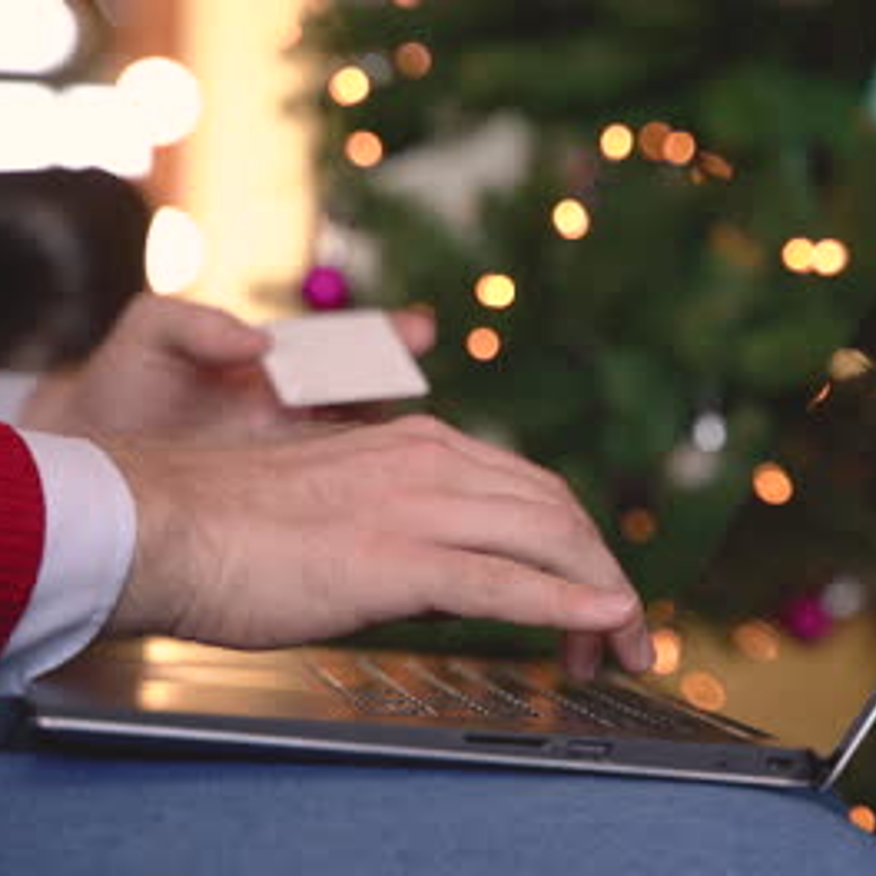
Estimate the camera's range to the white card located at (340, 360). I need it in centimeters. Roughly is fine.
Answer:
77 cm from the camera.
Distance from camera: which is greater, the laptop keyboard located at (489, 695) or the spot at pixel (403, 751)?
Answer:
The farther one is the laptop keyboard located at (489, 695).
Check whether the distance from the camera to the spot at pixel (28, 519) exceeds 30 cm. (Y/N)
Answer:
Y
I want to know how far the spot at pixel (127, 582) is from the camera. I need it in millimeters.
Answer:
Somewhere near 596 mm.
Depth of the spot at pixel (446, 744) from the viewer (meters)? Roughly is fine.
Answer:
0.56 m or so.
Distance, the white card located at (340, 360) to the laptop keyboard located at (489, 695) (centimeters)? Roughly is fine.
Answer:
Around 16 cm.
